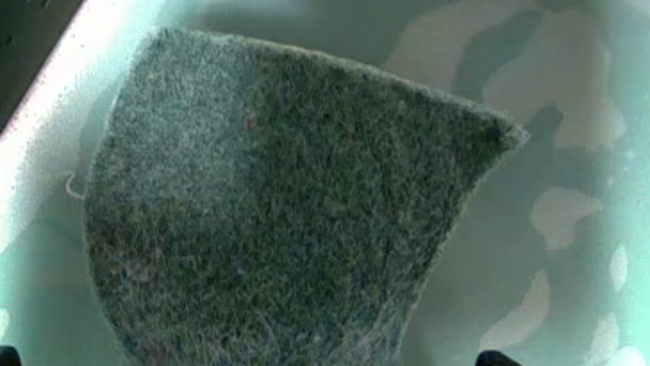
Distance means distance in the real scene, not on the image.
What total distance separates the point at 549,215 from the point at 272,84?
7.3 cm

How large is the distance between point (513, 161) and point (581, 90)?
0.88 inches

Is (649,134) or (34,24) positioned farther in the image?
(649,134)

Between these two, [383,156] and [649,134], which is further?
[649,134]

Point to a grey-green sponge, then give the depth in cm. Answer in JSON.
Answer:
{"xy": [270, 265], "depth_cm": 9.2}

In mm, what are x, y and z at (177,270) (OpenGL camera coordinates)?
(-24, -14, -91)

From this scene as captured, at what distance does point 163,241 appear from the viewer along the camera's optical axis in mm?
90

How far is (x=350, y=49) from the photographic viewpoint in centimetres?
12.2

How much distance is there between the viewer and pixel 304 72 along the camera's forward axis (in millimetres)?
93

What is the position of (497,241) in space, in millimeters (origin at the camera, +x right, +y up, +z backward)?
(36, -12, -129)

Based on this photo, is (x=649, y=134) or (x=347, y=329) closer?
(x=347, y=329)

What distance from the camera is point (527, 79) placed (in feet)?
0.430

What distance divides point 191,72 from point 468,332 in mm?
80

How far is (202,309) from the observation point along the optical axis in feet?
0.298

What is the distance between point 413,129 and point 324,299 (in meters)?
0.031

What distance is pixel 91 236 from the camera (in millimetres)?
90

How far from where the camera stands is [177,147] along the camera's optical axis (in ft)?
0.297

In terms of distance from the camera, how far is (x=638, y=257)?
0.449 feet
